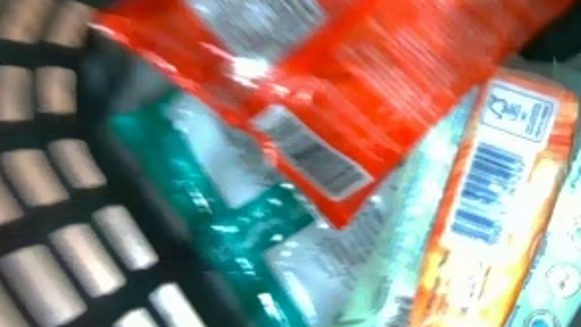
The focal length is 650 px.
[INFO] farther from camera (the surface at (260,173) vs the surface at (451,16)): surface at (260,173)
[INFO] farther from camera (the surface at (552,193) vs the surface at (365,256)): surface at (365,256)
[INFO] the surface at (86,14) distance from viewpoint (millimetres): 242
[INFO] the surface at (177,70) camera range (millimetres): 216
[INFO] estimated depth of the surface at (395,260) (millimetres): 220
